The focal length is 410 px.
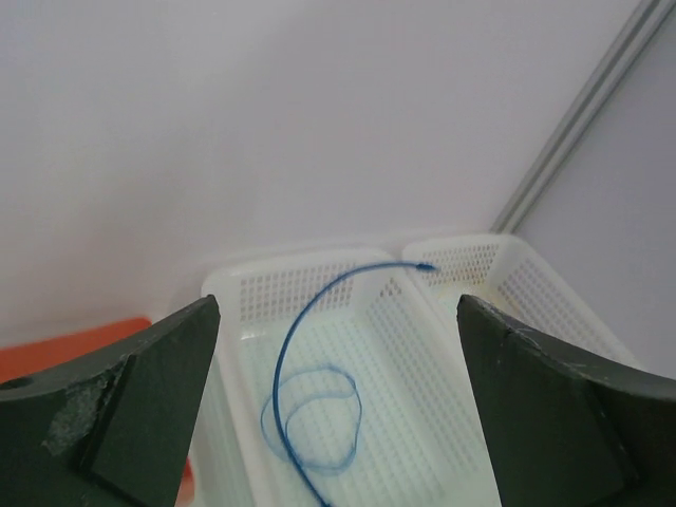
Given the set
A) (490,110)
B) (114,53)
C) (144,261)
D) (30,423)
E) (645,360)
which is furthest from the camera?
(645,360)

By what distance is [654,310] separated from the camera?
21.26 inches

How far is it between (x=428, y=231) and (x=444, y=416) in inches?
11.14

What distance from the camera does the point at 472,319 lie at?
13.3 centimetres

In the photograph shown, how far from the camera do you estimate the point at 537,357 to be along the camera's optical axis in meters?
0.089

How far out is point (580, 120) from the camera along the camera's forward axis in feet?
1.868

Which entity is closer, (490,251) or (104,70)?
(104,70)

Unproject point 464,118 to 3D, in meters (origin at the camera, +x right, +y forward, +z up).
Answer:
(0.150, 0.504, 0.169)

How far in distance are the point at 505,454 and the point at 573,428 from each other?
0.121ft

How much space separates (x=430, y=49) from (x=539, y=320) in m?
0.457

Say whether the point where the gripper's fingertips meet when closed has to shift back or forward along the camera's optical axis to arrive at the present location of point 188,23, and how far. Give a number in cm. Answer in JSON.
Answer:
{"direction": "forward", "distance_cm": 16.3}

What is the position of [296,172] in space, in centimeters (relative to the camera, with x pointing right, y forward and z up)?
(-5.1, 46.0, 9.3)

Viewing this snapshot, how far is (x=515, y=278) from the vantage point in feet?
2.307

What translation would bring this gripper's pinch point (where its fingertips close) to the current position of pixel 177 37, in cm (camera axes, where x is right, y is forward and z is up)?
(-12.5, 16.7, 18.7)

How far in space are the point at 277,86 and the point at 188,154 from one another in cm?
10.6

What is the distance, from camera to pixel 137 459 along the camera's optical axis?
9.0cm

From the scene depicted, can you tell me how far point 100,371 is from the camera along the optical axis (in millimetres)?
81

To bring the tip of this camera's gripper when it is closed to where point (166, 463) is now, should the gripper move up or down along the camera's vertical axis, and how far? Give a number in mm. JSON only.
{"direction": "down", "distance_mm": 35}

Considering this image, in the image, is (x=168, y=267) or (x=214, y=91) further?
(x=168, y=267)

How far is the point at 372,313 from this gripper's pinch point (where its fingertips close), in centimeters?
45.6

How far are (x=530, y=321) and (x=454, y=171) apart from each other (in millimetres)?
295

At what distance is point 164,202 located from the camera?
1.373ft

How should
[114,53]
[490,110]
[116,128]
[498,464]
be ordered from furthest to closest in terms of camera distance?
[490,110], [116,128], [114,53], [498,464]

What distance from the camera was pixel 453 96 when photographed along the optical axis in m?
0.472

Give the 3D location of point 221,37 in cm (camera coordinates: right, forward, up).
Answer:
(-9.7, 32.8, 17.6)

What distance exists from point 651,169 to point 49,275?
718 mm

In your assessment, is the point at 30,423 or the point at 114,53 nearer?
the point at 30,423
